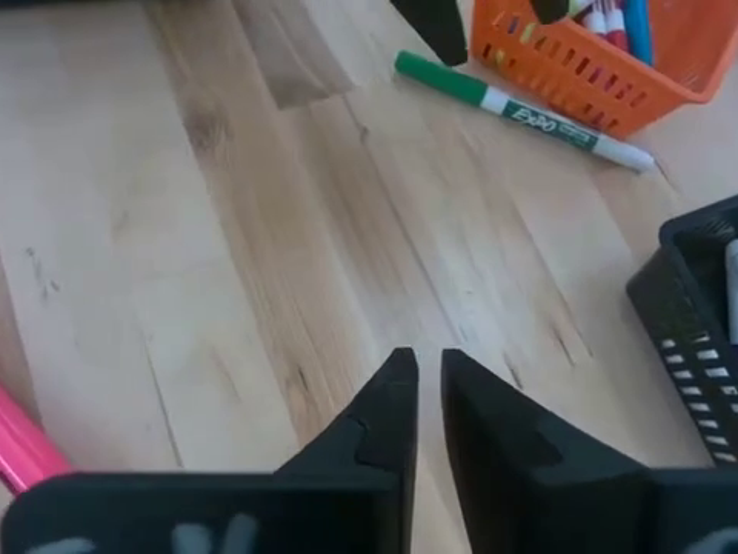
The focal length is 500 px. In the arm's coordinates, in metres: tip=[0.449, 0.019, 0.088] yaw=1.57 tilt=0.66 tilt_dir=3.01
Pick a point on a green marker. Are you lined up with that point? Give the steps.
Green marker: pixel (525, 106)
Going straight down, the gripper lands at: (380, 397)
Gap right in the image ≈ 0.069 m
Gap up in the image ≈ 0.139 m
Image right, in the arm's axes = (cos(yaw), sin(yaw)) = (cos(1.57), sin(1.57)) = (0.001, 1.000)
Image up, in the arm's axes = (-sin(yaw), cos(yaw)) = (-1.000, 0.001)
Move = gap right × image right + gap up × image up = 0.069 × (0.001, 1.000) + 0.139 × (-1.000, 0.001) = (-0.139, 0.069) m
Target = tip + move = (0.449, 0.019) + (-0.139, 0.069) = (0.310, 0.088) m
Length of the move = √((-0.139)² + 0.069²) = 0.155 m
Lined up (within 0.02 m)? 0.155 ≥ 0.02, so no
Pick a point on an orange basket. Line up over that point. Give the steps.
Orange basket: pixel (606, 50)
Going straight down, the gripper lands at: (380, 397)
Gap right in the image ≈ 0.083 m
Gap up in the image ≈ 0.132 m
Image right, in the arm's axes = (cos(yaw), sin(yaw)) = (cos(1.57), sin(1.57)) = (0.001, 1.000)
Image up, in the arm's axes = (-sin(yaw), cos(yaw)) = (-1.000, 0.001)
Move = gap right × image right + gap up × image up = 0.083 × (0.001, 1.000) + 0.132 × (-1.000, 0.001) = (-0.132, 0.083) m
Target = tip + move = (0.449, 0.019) + (-0.132, 0.083) = (0.317, 0.102) m
Length of the move = √((-0.132)² + 0.083²) = 0.156 m
Already lined up (within 0.02 m)? 0.156 ≥ 0.02, so no
